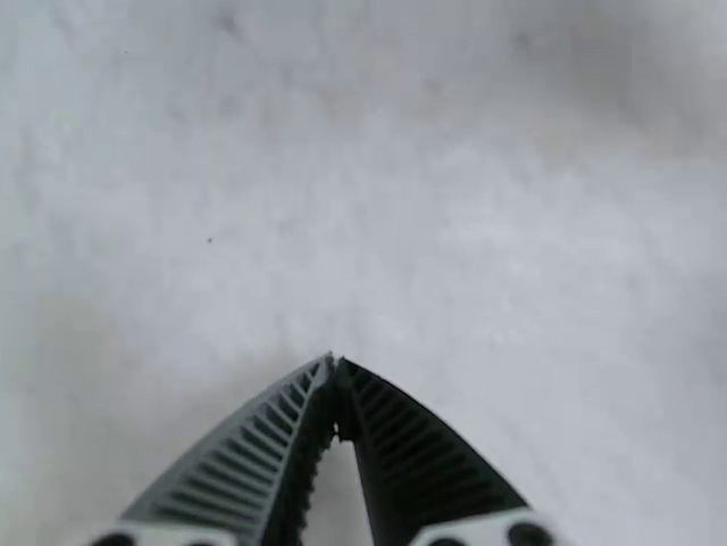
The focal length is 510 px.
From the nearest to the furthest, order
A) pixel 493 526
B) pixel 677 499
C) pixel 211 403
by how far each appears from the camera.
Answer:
pixel 493 526
pixel 677 499
pixel 211 403

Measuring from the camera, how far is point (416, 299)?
13.6 cm

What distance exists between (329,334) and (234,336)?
27 mm

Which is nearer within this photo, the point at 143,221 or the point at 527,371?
the point at 527,371

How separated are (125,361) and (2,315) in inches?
1.70

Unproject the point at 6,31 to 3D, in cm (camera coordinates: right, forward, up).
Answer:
(-12.1, 17.2, 8.1)

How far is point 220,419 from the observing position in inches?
5.48

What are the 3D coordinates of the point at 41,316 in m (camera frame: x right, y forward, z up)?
(-0.095, 0.152, -0.013)

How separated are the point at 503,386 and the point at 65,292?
0.418 feet

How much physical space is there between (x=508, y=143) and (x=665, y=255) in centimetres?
4.8

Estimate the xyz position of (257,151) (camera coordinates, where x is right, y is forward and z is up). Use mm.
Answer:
(-31, 149, 35)

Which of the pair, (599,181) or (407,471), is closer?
(407,471)

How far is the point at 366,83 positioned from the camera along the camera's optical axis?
14.7 cm

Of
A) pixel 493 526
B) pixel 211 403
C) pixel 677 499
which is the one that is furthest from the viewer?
pixel 211 403

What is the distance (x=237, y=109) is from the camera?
152 mm

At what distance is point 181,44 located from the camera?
0.16 metres

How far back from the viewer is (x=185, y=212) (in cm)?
15.0

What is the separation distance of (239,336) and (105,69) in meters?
0.10

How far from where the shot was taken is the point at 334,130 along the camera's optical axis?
14.7 centimetres

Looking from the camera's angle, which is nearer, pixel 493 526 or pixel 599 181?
pixel 493 526

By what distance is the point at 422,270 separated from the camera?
5.38 inches

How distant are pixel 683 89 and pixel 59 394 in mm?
189

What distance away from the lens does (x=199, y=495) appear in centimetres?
8.4
